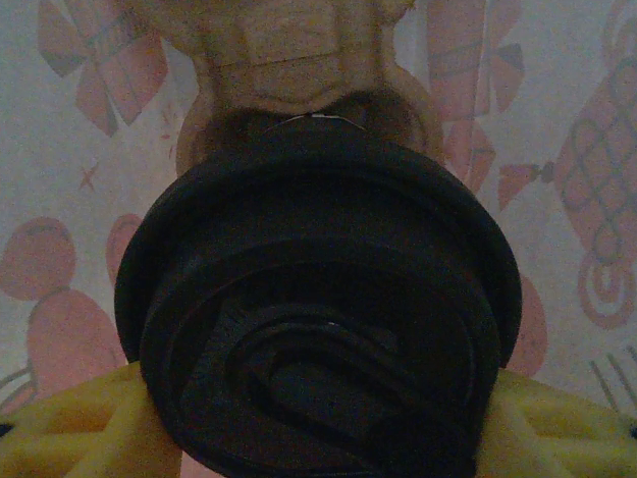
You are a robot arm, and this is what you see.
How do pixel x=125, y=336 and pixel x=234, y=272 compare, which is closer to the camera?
Pixel x=234, y=272 is nearer.
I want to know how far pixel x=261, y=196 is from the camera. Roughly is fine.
I'd estimate 0.07 metres.
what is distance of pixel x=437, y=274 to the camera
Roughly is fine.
That's 0.07 metres.
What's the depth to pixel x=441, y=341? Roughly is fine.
Pixel x=441, y=341 sits about 0.07 metres away.
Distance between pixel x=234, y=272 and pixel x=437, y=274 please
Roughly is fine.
Roughly 0.03 metres.
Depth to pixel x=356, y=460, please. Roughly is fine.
The depth is 0.08 metres.
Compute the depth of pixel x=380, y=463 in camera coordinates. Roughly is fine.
Looks like 0.08 metres.
